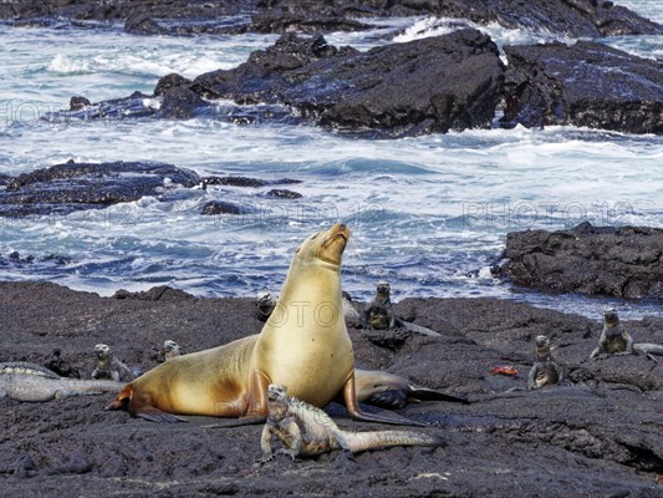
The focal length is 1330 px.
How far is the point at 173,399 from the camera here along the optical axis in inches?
322

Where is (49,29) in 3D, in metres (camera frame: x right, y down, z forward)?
(-9.99, -7.77, 47.19)

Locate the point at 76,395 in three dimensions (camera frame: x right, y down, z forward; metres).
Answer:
(-1.70, 0.98, 8.91)

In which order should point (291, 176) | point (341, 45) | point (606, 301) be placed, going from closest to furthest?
point (606, 301) → point (291, 176) → point (341, 45)

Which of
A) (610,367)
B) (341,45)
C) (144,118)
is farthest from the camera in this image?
(341,45)

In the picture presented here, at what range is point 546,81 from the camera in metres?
30.7

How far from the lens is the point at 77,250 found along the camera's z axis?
64.9 feet

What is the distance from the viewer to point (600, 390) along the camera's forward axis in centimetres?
888

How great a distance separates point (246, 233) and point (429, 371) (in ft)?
36.8

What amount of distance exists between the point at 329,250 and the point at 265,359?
0.72 m

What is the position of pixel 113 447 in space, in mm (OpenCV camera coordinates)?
(-1175, 1071, 7199)

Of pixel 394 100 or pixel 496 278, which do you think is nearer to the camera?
pixel 496 278

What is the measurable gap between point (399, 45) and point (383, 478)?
27.2m

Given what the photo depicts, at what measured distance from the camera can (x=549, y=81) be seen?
30.7m

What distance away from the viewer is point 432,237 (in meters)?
20.9

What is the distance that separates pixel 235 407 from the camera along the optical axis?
7873mm

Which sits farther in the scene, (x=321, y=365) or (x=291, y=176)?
(x=291, y=176)

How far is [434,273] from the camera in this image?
60.7 feet

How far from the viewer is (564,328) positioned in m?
13.2

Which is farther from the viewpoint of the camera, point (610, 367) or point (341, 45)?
point (341, 45)

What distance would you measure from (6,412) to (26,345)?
9.62 ft

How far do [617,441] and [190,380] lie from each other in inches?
101

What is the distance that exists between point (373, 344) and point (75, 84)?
2709 centimetres
